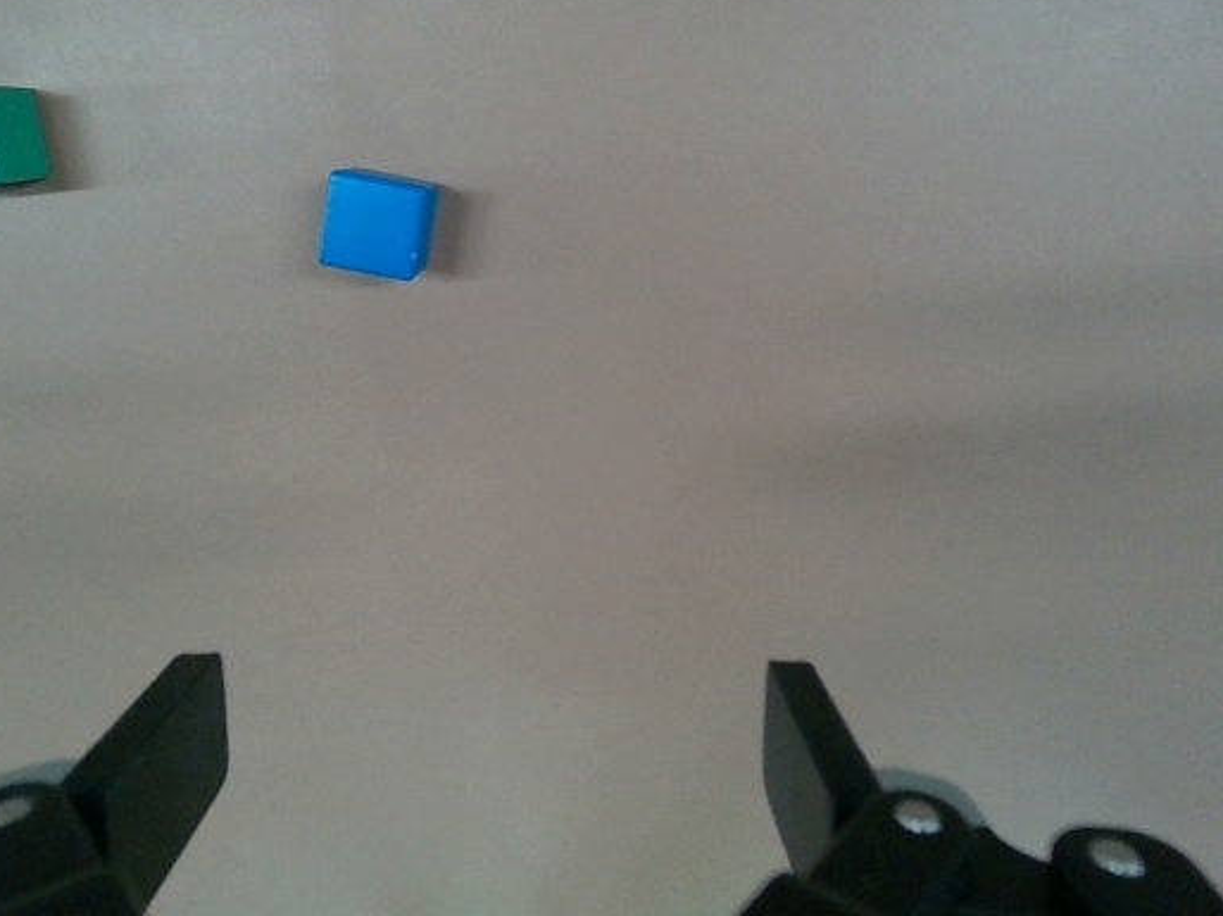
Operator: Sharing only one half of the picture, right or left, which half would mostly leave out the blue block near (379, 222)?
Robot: right
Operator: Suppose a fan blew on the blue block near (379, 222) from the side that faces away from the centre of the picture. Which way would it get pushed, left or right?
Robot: right
